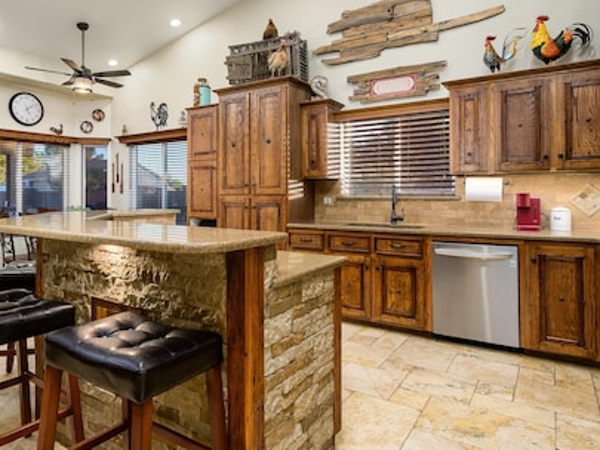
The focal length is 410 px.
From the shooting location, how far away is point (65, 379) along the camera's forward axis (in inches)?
80.9

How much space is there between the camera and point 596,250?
3.17 m

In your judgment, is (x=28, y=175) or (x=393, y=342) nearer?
(x=393, y=342)

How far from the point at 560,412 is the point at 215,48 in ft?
17.0

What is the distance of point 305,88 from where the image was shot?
15.2 feet

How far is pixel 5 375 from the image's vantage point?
2.82 m

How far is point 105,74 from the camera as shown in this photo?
4.20 meters

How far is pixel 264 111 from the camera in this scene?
14.6ft

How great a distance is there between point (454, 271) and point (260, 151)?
2.27 metres

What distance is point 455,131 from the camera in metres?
3.83

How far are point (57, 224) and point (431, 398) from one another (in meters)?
2.40

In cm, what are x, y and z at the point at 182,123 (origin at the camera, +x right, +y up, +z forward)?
(-173, 150, 582)

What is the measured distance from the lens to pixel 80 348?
50.4 inches

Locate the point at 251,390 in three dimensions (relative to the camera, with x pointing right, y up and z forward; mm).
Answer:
(-178, -567, 1466)

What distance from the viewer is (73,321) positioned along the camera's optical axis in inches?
72.5

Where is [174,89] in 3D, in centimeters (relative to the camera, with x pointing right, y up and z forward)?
(-190, 203, 589)

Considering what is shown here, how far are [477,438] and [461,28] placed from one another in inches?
137

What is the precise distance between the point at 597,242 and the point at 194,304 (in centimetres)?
292

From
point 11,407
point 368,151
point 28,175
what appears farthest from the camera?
point 28,175

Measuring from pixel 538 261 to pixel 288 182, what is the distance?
228cm

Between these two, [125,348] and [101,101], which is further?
[101,101]

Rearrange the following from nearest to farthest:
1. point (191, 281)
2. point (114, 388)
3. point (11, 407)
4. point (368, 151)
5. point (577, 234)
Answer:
1. point (114, 388)
2. point (191, 281)
3. point (11, 407)
4. point (577, 234)
5. point (368, 151)

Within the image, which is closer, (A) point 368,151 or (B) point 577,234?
(B) point 577,234
